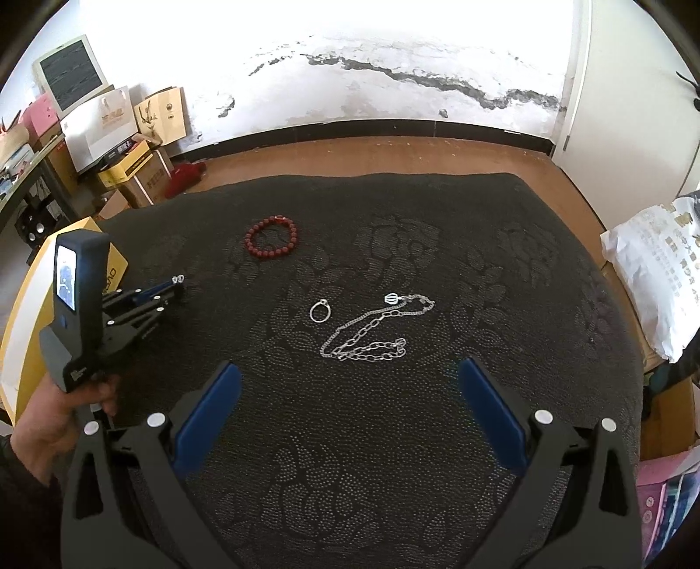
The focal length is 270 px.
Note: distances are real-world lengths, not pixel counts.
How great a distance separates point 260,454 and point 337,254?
8.12 inches

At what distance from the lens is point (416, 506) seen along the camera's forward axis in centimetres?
14.3

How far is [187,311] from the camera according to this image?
0.255 metres

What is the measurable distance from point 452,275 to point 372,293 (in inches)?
3.24

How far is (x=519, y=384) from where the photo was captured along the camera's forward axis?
186mm

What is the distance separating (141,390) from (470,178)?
1.654 ft

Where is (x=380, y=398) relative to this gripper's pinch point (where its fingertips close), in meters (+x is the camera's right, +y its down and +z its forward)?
(0.022, 0.050, 0.067)

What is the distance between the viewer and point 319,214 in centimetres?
32.0

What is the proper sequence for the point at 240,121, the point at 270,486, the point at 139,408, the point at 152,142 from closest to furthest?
the point at 270,486 → the point at 139,408 → the point at 152,142 → the point at 240,121

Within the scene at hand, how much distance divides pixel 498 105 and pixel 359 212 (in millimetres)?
1449

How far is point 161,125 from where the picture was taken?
102.2 centimetres

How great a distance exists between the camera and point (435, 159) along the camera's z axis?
1178 mm

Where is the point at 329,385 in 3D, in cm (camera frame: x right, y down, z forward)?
(-1.8, 7.9, 20.5)

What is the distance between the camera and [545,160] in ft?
3.935

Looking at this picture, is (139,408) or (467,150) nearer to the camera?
(139,408)

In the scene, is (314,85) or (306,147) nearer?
(314,85)

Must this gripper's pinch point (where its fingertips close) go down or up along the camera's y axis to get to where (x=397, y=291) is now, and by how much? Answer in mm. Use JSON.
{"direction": "up", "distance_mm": 32}

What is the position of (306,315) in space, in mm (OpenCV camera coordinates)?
(-41, 26, 243)

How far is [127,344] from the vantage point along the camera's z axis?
151 mm

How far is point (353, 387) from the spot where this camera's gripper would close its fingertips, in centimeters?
8.5

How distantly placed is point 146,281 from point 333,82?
1332 mm

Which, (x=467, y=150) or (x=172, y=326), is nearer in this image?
(x=172, y=326)

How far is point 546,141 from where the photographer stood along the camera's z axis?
1.161m

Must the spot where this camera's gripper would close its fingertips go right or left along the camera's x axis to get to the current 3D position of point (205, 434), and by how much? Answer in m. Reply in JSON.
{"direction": "left", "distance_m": 0.050}

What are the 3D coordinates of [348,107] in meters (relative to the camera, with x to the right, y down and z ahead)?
(-0.018, -0.962, 1.209)

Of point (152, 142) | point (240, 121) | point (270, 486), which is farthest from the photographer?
point (240, 121)

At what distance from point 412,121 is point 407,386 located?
57.99 inches
